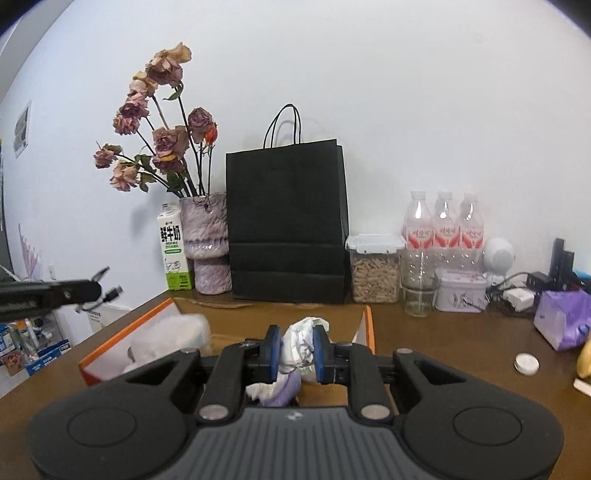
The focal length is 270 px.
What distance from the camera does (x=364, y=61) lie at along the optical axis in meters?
0.500

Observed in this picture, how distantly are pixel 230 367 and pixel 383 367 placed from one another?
0.050m

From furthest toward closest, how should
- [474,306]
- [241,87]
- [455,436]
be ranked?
[241,87]
[474,306]
[455,436]

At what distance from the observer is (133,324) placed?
1.159 ft

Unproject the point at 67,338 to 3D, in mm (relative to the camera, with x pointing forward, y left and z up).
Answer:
(1306, 1523, -480)

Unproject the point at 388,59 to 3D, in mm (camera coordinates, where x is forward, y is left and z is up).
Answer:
(481, -214, 484)

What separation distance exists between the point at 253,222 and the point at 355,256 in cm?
22.6

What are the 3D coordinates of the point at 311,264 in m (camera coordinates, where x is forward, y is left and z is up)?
(0.560, -0.031, 0.004)

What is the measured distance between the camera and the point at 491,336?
367 mm

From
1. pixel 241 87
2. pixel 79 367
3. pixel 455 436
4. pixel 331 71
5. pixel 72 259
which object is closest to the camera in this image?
pixel 455 436

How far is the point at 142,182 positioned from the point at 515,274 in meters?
0.901

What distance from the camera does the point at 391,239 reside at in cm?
55.9

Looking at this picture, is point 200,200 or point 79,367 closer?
point 79,367

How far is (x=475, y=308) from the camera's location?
45.6 centimetres

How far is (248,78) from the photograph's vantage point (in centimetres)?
58.7

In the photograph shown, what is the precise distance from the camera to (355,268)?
540 millimetres

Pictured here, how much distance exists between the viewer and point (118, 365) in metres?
0.298

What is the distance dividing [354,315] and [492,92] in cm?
61.6

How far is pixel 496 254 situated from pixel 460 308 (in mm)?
157

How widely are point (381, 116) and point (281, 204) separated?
309 mm

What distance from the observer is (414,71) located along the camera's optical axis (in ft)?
1.552

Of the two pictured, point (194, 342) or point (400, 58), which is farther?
point (400, 58)

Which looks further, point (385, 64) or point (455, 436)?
point (385, 64)
